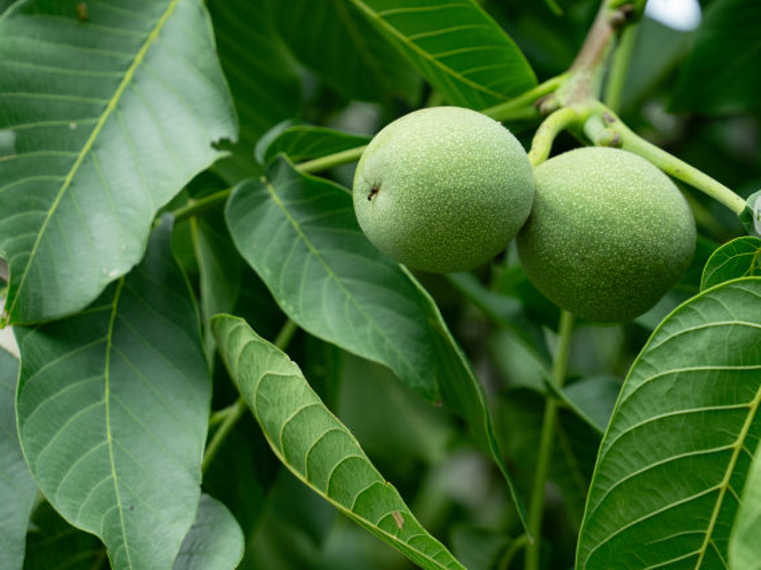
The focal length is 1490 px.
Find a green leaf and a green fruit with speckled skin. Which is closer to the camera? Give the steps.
Green leaf: at (352, 289), depth ~ 38.1 cm
Green fruit with speckled skin: at (443, 189), depth ~ 34.6 cm
Depths: 34.6 < 38.1
Closer to the camera: green fruit with speckled skin
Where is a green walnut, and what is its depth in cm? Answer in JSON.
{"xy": [605, 233], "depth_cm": 35.6}
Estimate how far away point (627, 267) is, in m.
0.36
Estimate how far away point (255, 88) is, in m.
0.49
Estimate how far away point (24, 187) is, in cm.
36.6
